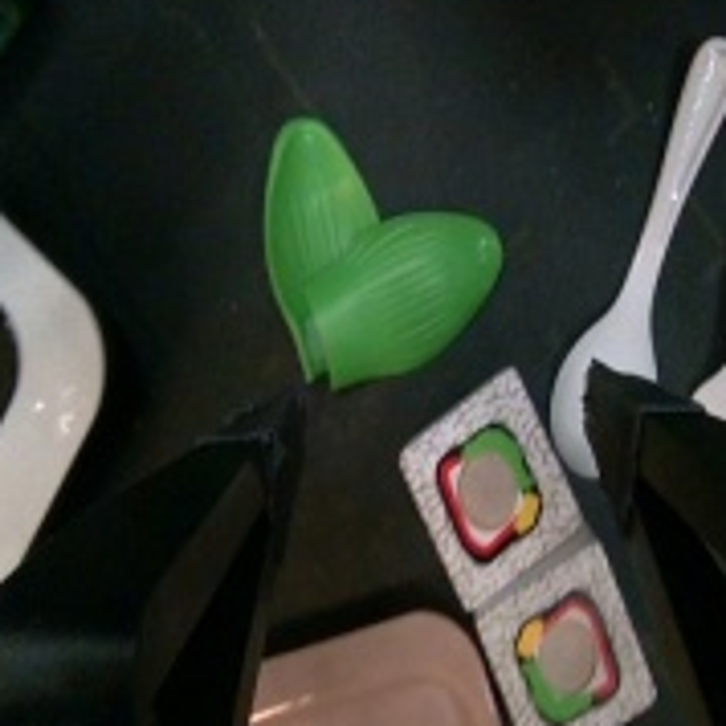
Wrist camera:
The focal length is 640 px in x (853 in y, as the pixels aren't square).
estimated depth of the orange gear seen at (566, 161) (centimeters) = Can't see any orange gear
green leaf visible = Yep
